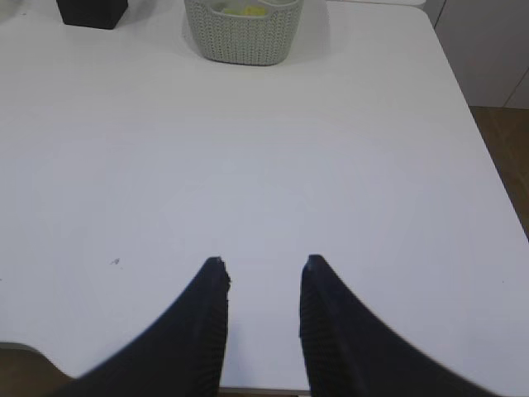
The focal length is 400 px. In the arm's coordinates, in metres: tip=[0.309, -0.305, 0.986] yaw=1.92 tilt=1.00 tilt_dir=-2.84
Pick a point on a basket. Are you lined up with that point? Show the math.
Basket: at (244, 37)
Spot straight below the gripper: (239, 374)
Error right in the picture ≈ 0.001 m
Error up in the picture ≈ 0.385 m
Picture right, in the arm's axes = (cos(yaw), sin(yaw)) = (cos(1.92), sin(1.92)) = (-0.342, 0.940)
Picture up, in the arm's axes = (-sin(yaw), cos(yaw)) = (-0.940, -0.342)
Move = error right * picture right + error up * picture up = 0.001 * (-0.342, 0.940) + 0.385 * (-0.940, -0.342) = (-0.362, -0.131) m
New position = tip + move = (0.309, -0.305) + (-0.362, -0.131) = (-0.053, -0.436) m
Length of the move = sqrt((-0.362)^2 + (-0.131)^2) = 0.385 m
Lined up (within 0.02 m)? 0.385 >= 0.02, so no
